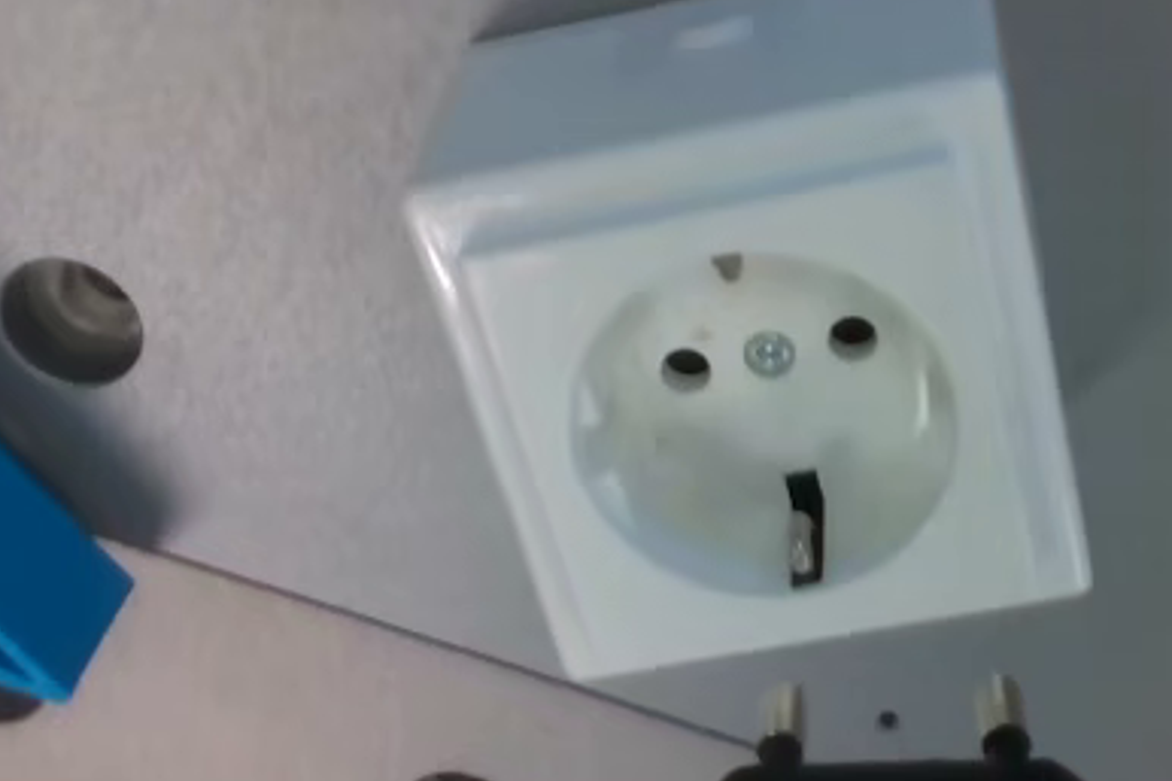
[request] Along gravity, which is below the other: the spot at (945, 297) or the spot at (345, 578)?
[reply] The spot at (345, 578)
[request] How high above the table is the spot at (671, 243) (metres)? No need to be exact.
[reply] 0.05 metres
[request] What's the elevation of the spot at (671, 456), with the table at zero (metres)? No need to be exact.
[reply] 0.04 metres
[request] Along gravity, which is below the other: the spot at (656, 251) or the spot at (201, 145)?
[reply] The spot at (201, 145)
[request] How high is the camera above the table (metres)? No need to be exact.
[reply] 0.22 metres
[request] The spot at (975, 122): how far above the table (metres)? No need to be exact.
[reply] 0.05 metres
